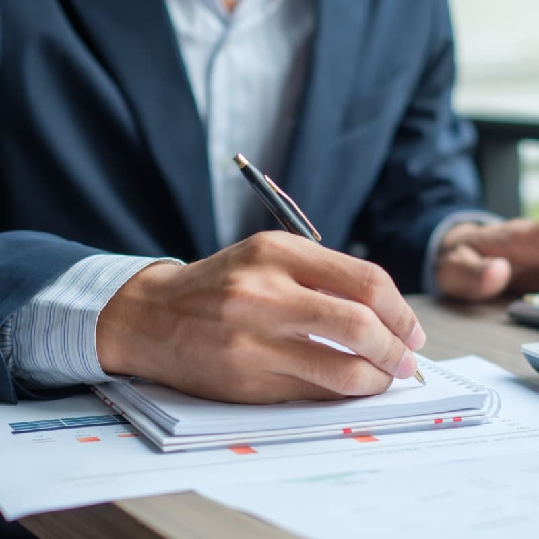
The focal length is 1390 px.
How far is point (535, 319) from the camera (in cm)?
78.2
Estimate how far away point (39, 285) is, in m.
0.63
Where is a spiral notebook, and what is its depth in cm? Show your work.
Pixel: (300, 418)
Opposite edges: (97, 394), (498, 403)
Apparent size = sqrt((498 - 97)^2 + (403 - 394)^2) = 401 px
Actual size: about 16.6 cm
Depth = focal length * actual size / apparent size = 1390 * 16.6 / 401 = 57.5 cm
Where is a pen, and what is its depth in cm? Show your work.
Pixel: (285, 210)
Opposite edges: (237, 155), (425, 385)
Apparent size = sqrt((425 - 237)^2 + (385 - 155)^2) = 297 px
Actual size: about 13.7 cm
Depth = focal length * actual size / apparent size = 1390 * 13.7 / 297 = 64.1 cm
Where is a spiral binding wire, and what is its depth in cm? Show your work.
Pixel: (464, 383)
Opposite edges: (418, 356), (500, 405)
Apparent size = sqrt((500 - 418)^2 + (405 - 356)^2) = 96 px
Actual size: about 4.2 cm
Depth = focal length * actual size / apparent size = 1390 * 4.2 / 96 = 60.8 cm
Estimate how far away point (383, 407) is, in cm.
57.4
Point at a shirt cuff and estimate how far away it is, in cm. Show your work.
Pixel: (67, 323)
Opposite edges: (20, 378), (124, 256)
Apparent size = sqrt((124 - 20)^2 + (378 - 256)^2) = 160 px
Actual size: about 7.2 cm
Depth = focal length * actual size / apparent size = 1390 * 7.2 / 160 = 62.5 cm
